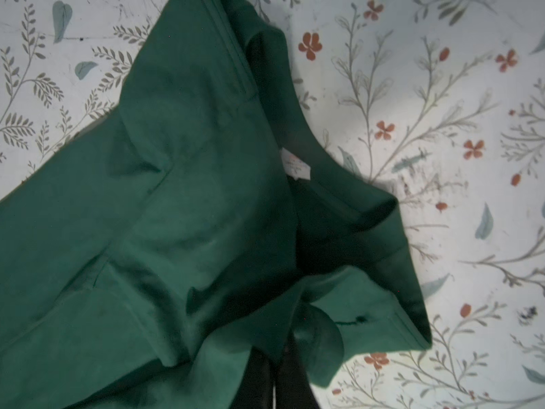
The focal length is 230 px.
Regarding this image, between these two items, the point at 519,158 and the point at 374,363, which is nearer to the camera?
the point at 519,158

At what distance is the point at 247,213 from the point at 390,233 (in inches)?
4.33

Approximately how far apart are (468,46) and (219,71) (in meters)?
0.169

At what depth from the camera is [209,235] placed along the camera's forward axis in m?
0.185

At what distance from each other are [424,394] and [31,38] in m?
0.451

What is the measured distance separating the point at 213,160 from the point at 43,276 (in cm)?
22.3

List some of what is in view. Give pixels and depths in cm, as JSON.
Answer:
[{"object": "collar", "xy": [333, 184], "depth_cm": 17.8}]

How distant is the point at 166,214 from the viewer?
18.8 cm

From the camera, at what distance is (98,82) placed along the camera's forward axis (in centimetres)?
19.6

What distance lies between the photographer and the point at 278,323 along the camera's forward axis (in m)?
0.088

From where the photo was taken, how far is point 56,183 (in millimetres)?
213

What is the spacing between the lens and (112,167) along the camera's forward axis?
7.67 inches

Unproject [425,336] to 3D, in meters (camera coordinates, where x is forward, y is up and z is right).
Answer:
(0.190, -0.103, 0.127)

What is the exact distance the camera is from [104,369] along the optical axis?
252 millimetres

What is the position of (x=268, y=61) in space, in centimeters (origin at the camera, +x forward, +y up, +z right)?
(16.6, 9.8, -0.3)

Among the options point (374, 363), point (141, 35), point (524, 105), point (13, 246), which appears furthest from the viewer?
point (13, 246)

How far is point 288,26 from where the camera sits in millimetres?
163

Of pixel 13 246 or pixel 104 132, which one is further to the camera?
pixel 13 246
